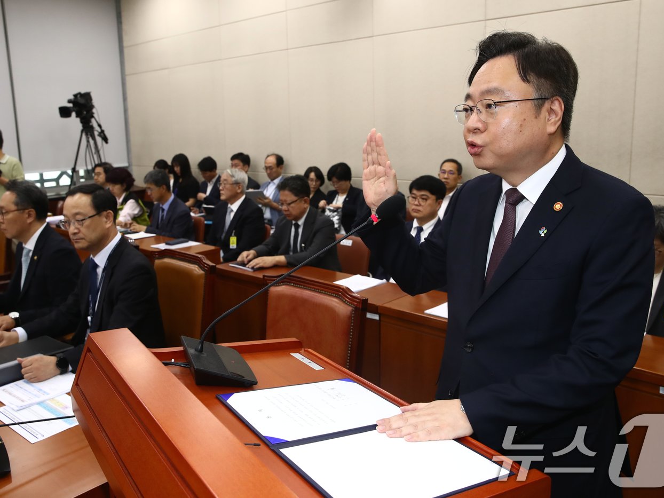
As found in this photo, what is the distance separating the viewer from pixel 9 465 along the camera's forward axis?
4.22 feet

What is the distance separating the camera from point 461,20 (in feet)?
17.0

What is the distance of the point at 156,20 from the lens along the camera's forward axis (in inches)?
334

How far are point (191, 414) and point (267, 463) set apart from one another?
138mm

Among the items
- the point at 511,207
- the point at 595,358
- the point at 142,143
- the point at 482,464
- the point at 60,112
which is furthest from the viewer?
the point at 142,143

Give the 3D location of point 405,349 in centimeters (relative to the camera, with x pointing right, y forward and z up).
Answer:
(34, 248, -47)

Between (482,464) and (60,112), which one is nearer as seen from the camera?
(482,464)

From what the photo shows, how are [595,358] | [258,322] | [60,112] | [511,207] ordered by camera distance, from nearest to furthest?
[595,358] < [511,207] < [258,322] < [60,112]

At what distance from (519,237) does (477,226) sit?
0.15m

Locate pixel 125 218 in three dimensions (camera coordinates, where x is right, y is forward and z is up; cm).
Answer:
(-216, 560, 32)

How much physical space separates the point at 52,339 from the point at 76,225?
54cm

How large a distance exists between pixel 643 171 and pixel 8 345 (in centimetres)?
458

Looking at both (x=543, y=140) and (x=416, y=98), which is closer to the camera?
(x=543, y=140)

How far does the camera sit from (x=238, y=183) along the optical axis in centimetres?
483

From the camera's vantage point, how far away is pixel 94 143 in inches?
329

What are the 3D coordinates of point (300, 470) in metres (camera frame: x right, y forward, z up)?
(-0.04, 0.76, -0.31)

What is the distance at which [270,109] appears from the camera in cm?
715

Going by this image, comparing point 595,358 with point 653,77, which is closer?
point 595,358

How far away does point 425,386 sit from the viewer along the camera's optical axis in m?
2.39

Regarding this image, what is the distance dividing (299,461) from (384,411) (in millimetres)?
251

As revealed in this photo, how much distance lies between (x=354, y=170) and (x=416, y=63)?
142cm

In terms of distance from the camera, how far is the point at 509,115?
3.54 feet

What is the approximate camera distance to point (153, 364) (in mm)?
1006
